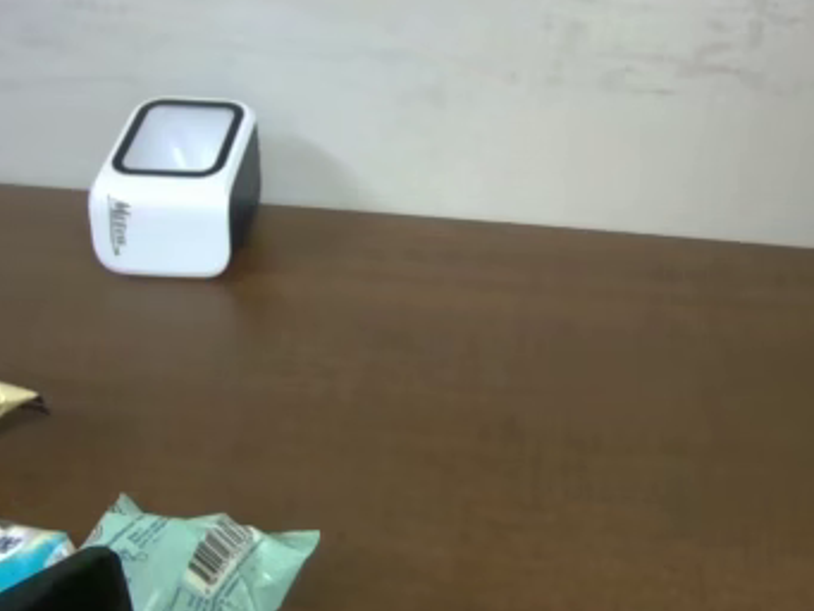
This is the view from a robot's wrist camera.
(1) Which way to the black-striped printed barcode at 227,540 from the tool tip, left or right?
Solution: left
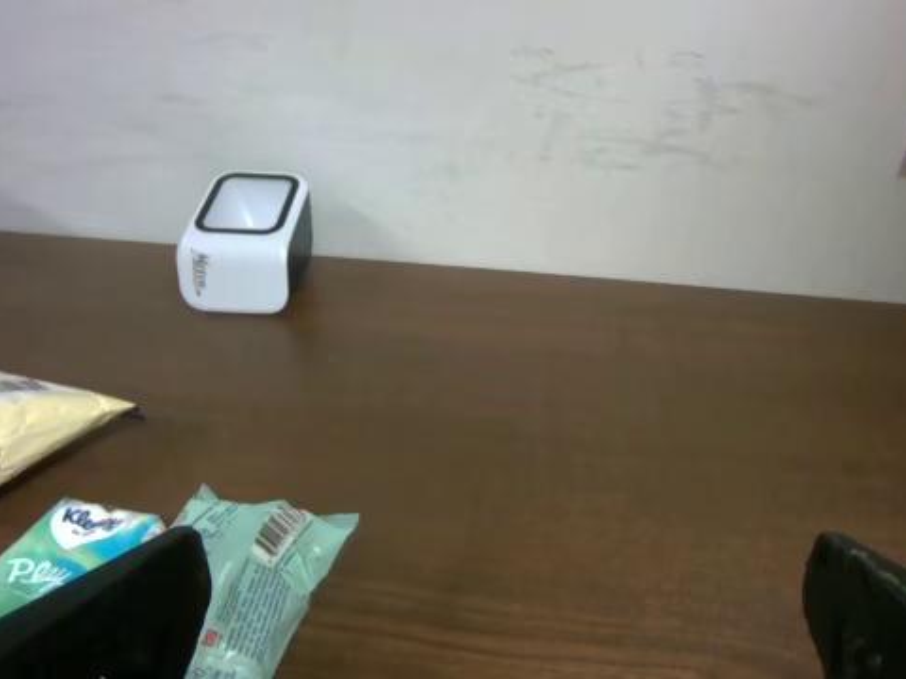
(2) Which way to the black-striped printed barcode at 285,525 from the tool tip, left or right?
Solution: left
